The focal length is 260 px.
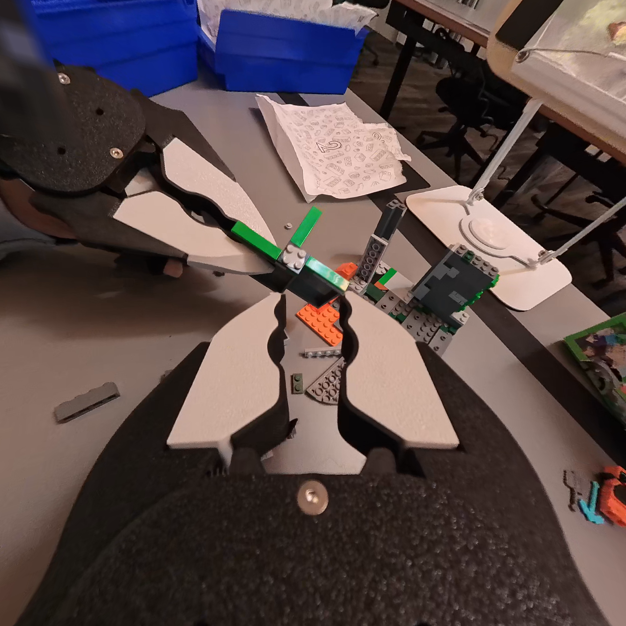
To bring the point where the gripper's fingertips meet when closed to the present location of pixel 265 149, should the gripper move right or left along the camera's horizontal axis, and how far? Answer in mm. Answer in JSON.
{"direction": "left", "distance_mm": 72}

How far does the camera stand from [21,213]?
0.170 meters

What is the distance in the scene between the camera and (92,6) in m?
0.287

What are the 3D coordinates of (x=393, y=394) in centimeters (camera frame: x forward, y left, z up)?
(7.5, -2.3, -2.3)

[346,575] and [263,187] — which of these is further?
[263,187]

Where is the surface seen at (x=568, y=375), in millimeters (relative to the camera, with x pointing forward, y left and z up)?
(281, -273, -66)

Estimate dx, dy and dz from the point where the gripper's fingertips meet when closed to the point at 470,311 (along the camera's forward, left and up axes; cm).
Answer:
(15.9, -18.2, -0.6)

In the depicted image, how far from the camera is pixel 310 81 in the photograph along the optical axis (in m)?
0.526

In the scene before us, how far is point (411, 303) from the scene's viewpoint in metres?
0.284

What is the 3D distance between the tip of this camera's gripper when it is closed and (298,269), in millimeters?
31

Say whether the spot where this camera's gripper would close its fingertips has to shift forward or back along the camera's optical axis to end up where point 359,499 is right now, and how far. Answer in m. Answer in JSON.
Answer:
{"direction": "back", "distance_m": 0.095}

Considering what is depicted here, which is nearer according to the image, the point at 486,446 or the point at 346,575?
the point at 346,575

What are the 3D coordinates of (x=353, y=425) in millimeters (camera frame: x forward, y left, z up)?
(71, -11, -31)

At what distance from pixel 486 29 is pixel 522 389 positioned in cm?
203.4

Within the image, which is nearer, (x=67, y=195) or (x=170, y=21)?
(x=67, y=195)

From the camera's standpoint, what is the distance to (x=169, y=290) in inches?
9.40

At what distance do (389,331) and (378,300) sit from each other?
0.594 ft

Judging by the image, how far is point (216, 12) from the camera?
48.5 cm

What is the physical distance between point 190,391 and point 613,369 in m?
0.383

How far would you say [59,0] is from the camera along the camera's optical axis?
0.402m

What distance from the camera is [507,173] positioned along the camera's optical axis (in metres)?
2.314

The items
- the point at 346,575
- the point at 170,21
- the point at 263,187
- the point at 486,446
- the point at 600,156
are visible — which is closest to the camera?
the point at 346,575

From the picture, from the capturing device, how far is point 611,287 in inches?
65.45

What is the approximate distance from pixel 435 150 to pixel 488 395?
2589 millimetres

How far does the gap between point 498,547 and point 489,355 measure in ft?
0.904

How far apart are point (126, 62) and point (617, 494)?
704mm

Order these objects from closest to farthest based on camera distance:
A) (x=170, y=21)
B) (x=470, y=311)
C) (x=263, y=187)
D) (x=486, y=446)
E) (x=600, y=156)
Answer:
(x=486, y=446) → (x=470, y=311) → (x=263, y=187) → (x=170, y=21) → (x=600, y=156)
